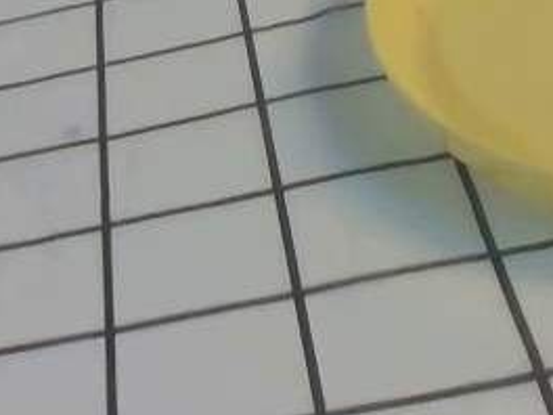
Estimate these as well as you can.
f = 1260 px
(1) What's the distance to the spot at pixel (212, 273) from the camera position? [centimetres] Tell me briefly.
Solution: 32.4 centimetres or so.
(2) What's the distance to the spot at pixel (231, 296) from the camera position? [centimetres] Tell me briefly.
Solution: 31.7 centimetres or so.
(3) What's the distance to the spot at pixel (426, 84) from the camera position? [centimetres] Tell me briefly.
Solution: 35.3 centimetres or so.
